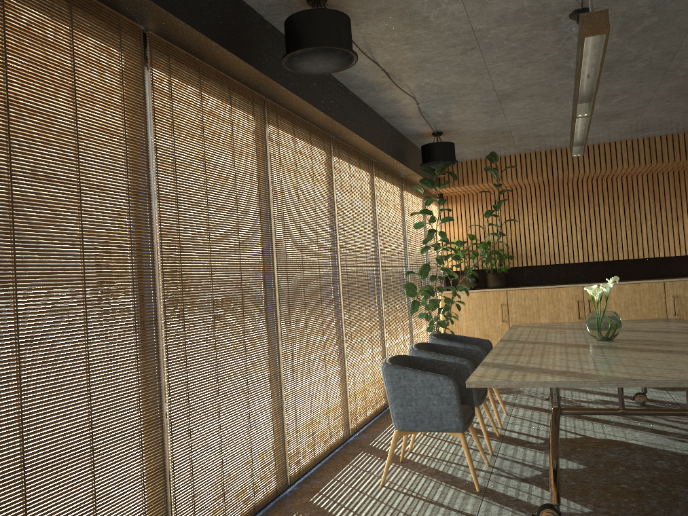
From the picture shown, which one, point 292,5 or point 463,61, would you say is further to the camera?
point 463,61

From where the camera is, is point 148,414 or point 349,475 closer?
point 148,414

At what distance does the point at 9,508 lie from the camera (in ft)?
7.69

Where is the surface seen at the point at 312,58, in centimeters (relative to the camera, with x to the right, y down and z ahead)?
(-21, -130, 391)

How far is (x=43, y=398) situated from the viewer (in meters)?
2.54

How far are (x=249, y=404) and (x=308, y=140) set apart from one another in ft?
8.29

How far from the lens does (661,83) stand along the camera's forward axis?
6.52 metres

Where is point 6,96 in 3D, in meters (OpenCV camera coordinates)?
(-1.39, -0.67, 2.48)

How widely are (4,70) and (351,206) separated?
14.3 feet

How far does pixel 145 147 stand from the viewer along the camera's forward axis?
130 inches

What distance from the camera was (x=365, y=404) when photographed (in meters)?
6.52

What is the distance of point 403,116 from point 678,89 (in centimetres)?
311

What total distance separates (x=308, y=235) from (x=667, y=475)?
3.38 m

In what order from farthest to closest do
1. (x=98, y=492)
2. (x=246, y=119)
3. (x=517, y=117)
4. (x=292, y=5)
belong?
(x=517, y=117), (x=246, y=119), (x=292, y=5), (x=98, y=492)

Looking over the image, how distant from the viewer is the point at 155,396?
10.6 ft

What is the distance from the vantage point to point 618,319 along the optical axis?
16.8 ft

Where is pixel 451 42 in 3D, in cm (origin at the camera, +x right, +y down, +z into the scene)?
(89, -178, 498)

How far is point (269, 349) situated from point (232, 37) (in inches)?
86.8

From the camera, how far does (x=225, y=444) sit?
12.6ft

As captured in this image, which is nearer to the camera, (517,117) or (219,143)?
(219,143)

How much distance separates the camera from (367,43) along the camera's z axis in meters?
4.89

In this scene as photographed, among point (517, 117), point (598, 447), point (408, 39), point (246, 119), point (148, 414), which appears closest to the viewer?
point (148, 414)

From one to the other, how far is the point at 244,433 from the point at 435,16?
10.8 feet
